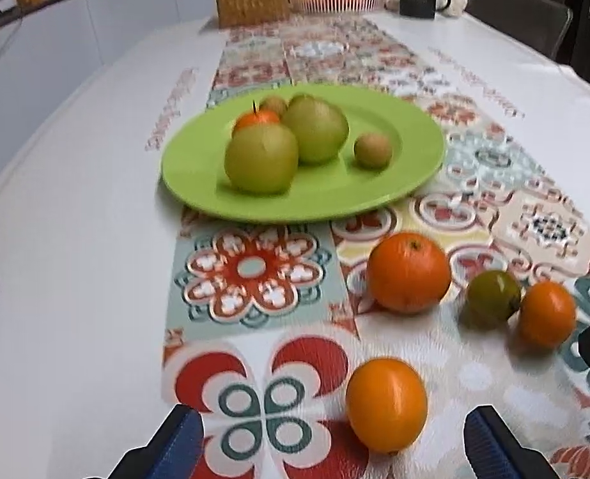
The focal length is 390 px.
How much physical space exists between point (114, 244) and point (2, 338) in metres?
0.11

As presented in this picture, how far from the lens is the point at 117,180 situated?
33.1 cm

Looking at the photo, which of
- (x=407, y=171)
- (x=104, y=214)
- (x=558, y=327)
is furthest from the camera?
(x=104, y=214)

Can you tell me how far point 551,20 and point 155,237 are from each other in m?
0.85

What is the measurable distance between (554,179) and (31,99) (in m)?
1.50

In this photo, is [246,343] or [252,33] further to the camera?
[252,33]

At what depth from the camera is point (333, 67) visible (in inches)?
19.44

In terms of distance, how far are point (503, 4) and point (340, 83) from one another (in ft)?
2.19

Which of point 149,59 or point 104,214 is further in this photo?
point 149,59

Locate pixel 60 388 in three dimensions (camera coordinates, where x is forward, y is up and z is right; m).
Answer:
(0.179, -0.076, -0.133)

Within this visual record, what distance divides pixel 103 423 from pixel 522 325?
213 millimetres

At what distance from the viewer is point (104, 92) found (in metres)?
0.57

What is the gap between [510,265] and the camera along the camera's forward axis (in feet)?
0.69

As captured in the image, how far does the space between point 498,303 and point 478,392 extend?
44 millimetres

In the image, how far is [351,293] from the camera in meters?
0.21

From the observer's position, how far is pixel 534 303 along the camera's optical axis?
15.9 cm

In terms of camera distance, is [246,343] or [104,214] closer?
[246,343]

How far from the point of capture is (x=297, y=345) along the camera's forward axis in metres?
0.19

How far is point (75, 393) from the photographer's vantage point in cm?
17.6

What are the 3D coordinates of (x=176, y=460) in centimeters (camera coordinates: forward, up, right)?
(9.1, -5.8, -3.4)

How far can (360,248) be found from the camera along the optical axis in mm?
231

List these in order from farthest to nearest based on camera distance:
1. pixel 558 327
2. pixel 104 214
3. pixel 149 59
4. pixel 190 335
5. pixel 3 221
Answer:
pixel 149 59 > pixel 3 221 > pixel 104 214 > pixel 190 335 > pixel 558 327

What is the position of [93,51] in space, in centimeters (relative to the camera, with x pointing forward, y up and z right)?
(159.5, 96.0, -99.6)
